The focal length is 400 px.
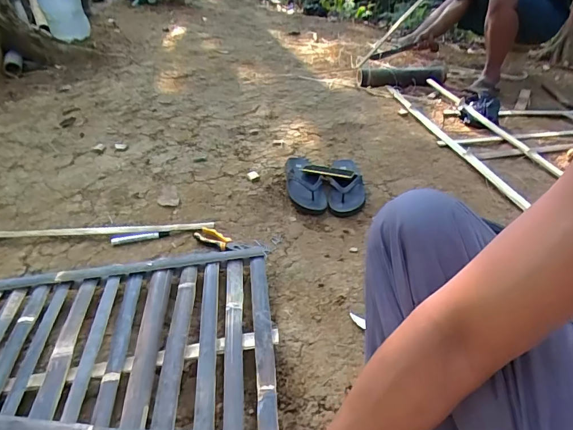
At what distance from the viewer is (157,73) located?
2.443 meters

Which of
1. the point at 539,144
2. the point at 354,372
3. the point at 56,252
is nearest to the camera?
the point at 354,372

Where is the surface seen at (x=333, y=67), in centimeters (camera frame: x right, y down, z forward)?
(26.8, -84.7, 223.1)

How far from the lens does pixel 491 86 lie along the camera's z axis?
2175 millimetres

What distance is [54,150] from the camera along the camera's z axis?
1609 mm

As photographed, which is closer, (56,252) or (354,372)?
(354,372)

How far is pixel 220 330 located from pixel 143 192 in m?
0.631

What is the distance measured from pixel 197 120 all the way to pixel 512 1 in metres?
1.694

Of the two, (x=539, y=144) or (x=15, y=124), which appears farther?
(x=15, y=124)

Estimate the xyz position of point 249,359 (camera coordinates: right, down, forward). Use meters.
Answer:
(-0.066, 0.264, 0.742)

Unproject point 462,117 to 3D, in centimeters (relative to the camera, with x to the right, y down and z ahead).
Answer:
(77.0, -43.0, 168.9)

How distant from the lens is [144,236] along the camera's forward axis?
1.091 meters

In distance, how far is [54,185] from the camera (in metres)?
1.363

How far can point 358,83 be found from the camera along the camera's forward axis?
2.026m

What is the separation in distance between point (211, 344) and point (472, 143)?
1257 millimetres

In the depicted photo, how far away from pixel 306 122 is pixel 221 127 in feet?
1.169

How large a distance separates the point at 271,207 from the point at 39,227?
0.659 meters

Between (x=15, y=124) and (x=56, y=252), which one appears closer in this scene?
(x=56, y=252)

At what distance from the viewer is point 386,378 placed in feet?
1.180

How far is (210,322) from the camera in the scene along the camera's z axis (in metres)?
0.783

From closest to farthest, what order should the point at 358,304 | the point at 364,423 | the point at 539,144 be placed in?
the point at 364,423 < the point at 358,304 < the point at 539,144

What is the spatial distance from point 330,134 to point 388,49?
1.183m

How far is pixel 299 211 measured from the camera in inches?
44.76
